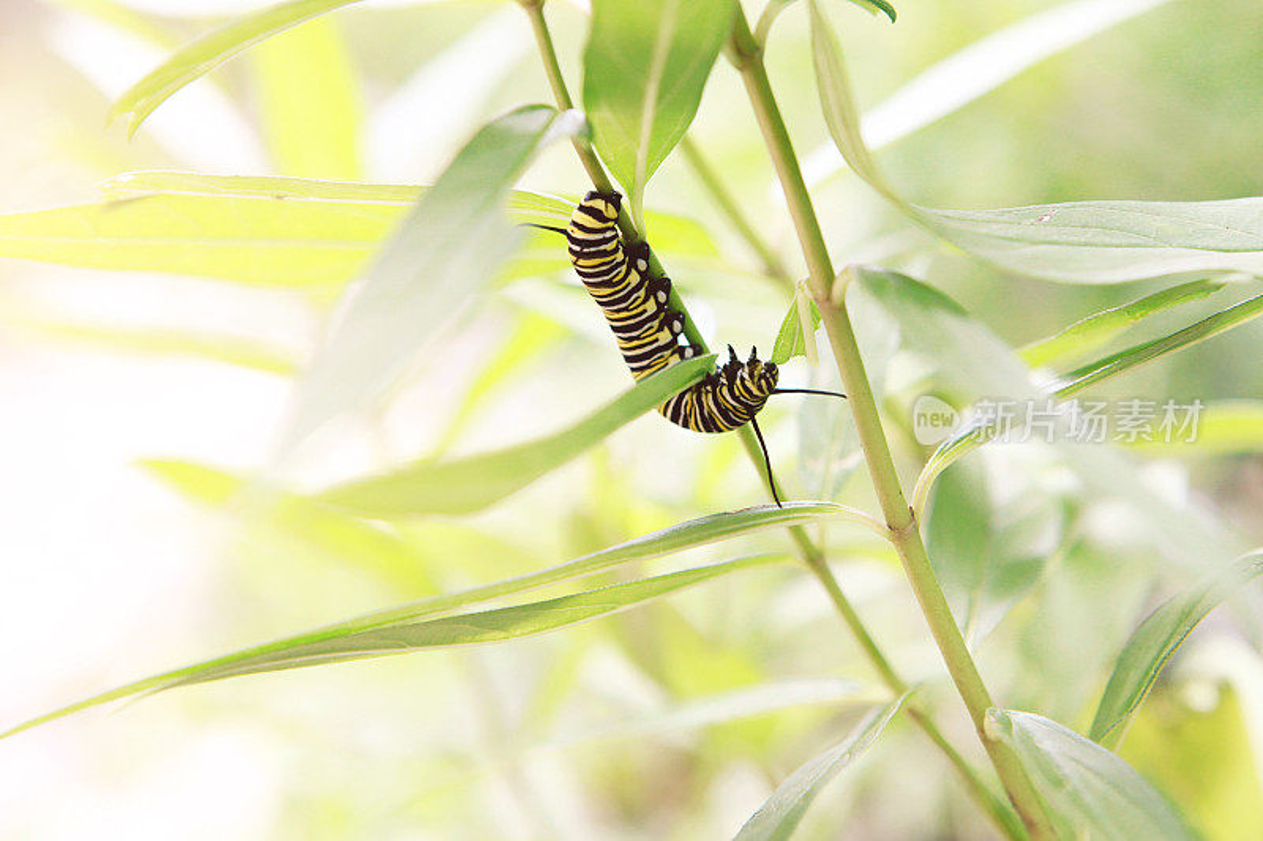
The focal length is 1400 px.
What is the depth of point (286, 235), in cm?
19.2
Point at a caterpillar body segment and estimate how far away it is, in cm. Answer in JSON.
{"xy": [657, 324], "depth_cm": 20.9}
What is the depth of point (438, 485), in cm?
13.7
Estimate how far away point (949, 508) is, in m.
0.246
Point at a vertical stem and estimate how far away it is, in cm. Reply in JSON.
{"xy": [875, 431], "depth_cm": 18.1}
